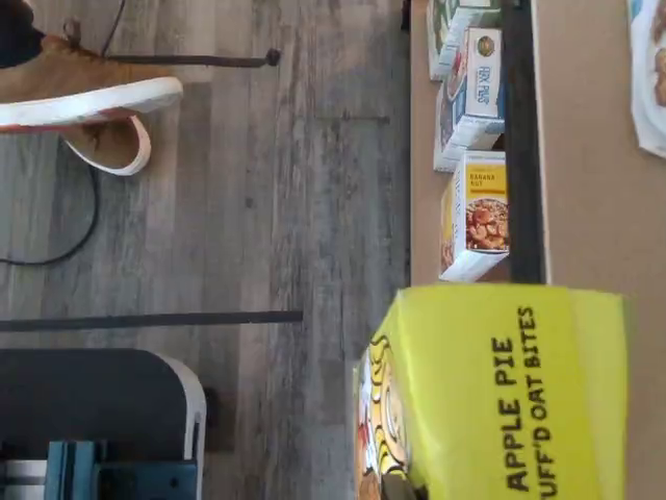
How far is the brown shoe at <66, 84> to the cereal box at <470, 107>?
58.4 cm
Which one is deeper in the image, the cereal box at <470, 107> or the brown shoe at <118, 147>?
the brown shoe
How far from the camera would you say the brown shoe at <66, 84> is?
92.4 cm
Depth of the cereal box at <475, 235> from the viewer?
78.1 cm
